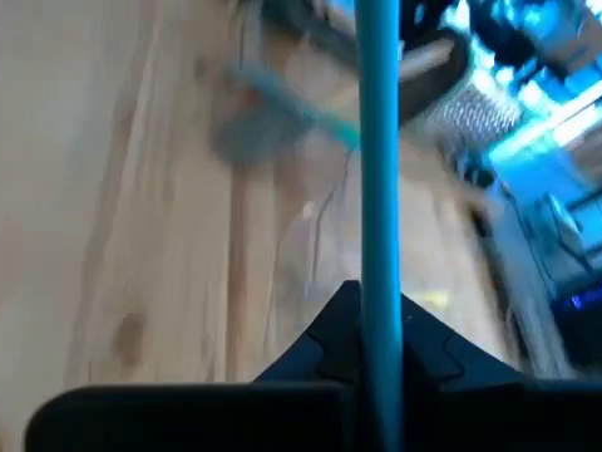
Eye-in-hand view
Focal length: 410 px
Seen from the camera, of the spot at (567, 63) and the spot at (389, 280) the further one is the spot at (567, 63).
Seen from the camera, of the spot at (11, 368) and the spot at (566, 239) the further one is the spot at (566, 239).
Seen from the camera, of the spot at (230, 162) and the spot at (556, 294) the further one is the spot at (556, 294).
The spot at (563, 78) and the spot at (11, 368) are three hundred thirty centimetres apart.
In camera coordinates, the spot at (563, 78) has a depth of two hundred sixty-four centimetres.
